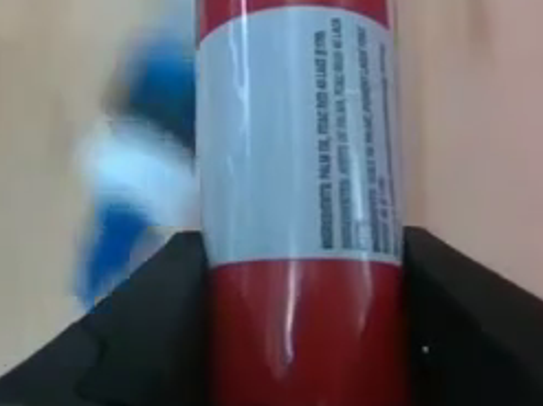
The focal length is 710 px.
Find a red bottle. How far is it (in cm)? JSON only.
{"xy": [295, 55], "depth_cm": 10.3}
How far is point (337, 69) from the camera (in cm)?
10.3
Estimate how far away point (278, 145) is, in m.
0.099
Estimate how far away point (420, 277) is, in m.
0.090
